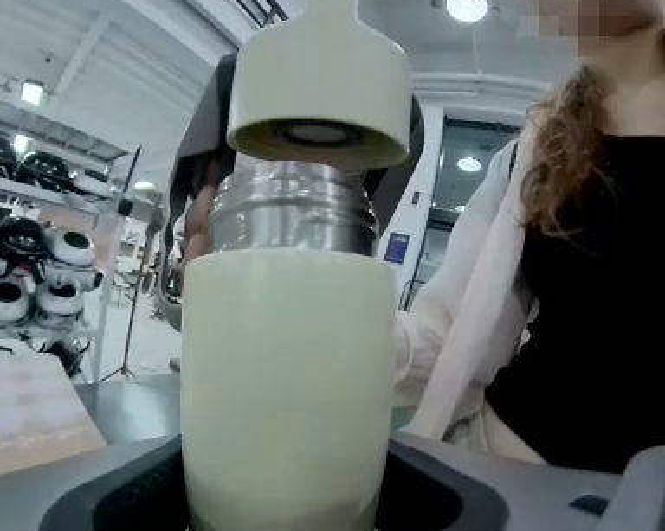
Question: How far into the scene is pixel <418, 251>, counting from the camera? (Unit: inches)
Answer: 154.2 inches

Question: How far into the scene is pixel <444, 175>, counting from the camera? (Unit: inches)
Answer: 168.1 inches

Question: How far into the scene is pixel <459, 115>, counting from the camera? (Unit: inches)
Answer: 163.7 inches

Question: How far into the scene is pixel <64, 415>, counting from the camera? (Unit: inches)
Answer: 7.8 inches

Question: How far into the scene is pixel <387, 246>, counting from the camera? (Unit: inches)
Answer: 157.3 inches

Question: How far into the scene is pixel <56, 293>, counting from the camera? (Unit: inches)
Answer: 39.8 inches

